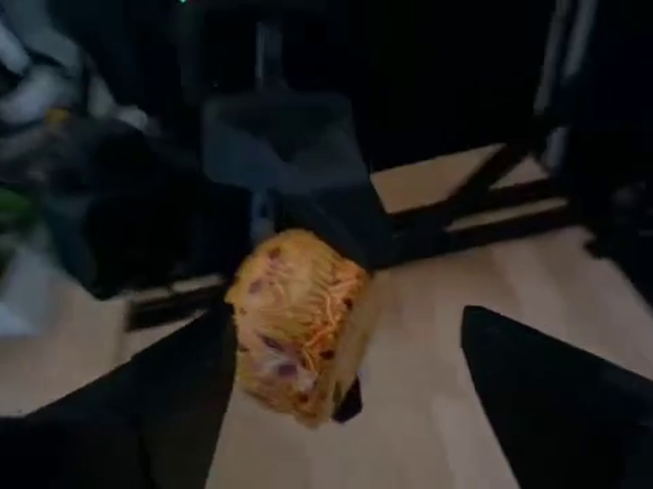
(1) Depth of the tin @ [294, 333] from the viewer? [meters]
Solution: 0.131m or so.
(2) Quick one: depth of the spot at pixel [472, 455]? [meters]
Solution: It's 0.415m away.
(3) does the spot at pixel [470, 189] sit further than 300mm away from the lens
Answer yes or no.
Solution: Yes.
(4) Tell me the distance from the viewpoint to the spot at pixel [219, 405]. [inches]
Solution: The spot at pixel [219, 405] sits about 3.5in away.
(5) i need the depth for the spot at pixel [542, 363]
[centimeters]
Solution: It's roughly 7.7cm from the lens.
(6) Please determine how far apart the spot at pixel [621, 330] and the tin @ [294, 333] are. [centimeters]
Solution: Around 47.1cm.
